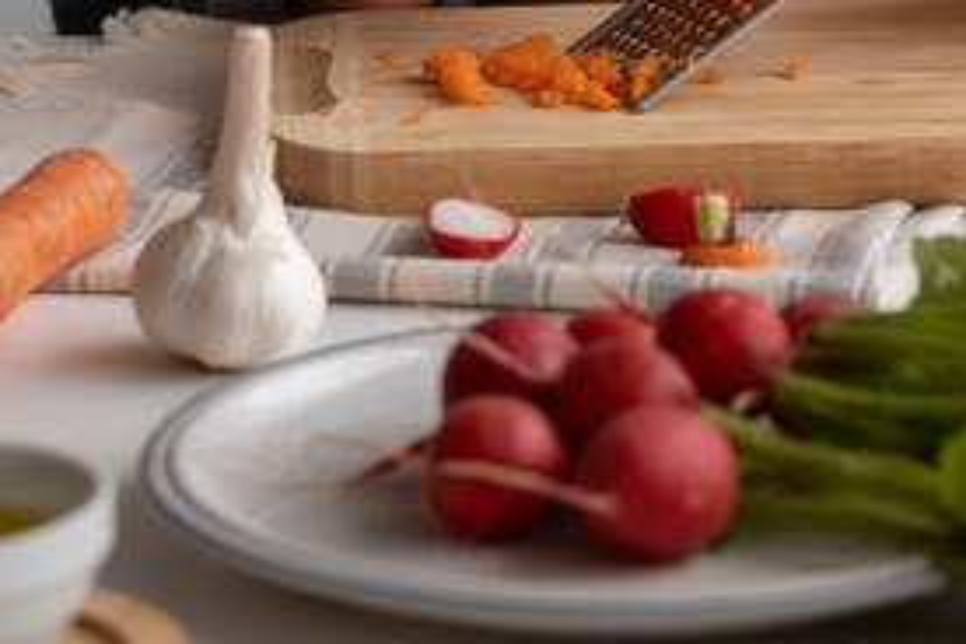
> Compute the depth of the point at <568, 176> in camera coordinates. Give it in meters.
approx. 1.495 meters
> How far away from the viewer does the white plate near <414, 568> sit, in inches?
approx. 44.7 inches
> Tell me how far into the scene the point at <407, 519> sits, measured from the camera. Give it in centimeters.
approx. 117.4 centimeters
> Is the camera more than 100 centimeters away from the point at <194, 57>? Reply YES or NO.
YES
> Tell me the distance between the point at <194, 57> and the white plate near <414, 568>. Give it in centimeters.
approx. 56.8 centimeters
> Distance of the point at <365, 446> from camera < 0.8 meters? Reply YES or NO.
NO
